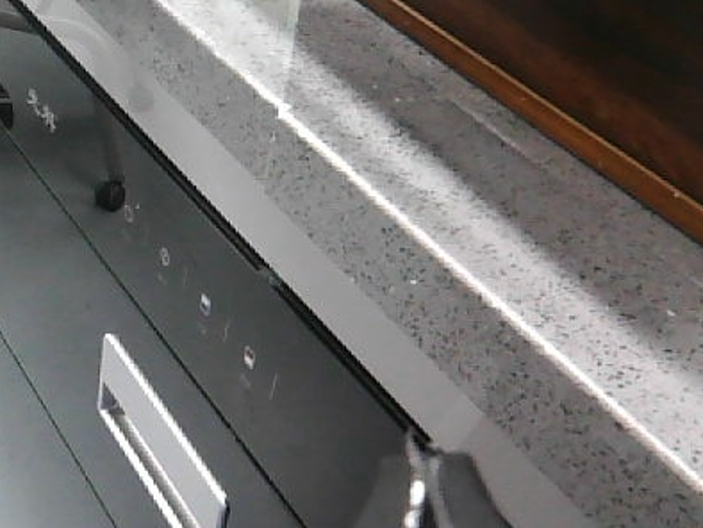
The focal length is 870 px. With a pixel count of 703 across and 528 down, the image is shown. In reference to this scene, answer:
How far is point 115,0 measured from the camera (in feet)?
1.512

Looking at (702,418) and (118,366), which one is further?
(118,366)

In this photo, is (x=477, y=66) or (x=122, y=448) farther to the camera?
(x=122, y=448)

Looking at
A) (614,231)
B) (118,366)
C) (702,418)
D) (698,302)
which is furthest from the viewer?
(118,366)

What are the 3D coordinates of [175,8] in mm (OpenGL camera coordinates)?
(-80, 118, -417)

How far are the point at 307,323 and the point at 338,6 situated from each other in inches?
7.62

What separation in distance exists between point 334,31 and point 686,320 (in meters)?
0.238

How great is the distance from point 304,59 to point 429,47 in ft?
0.250

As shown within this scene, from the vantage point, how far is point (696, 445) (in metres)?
0.239

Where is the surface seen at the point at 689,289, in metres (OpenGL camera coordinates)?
(0.123, -0.009, -0.309)

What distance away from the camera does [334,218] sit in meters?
0.339

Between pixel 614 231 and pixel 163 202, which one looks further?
pixel 163 202

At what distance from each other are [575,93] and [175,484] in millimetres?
333

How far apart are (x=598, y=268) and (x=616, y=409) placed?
2.96 inches

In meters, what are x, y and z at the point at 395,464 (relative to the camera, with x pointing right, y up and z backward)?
(0.005, -0.025, -0.108)

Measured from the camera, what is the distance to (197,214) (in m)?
0.438

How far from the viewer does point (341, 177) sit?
331 millimetres

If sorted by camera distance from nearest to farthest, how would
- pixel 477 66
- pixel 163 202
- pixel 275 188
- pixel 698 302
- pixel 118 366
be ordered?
pixel 698 302
pixel 275 188
pixel 477 66
pixel 163 202
pixel 118 366

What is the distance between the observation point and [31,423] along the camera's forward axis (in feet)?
2.536

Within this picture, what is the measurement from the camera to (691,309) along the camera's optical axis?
0.299 meters

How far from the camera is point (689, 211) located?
1.114 ft

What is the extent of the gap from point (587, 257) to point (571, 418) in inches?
3.02

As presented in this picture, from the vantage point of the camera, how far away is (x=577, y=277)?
0.300m
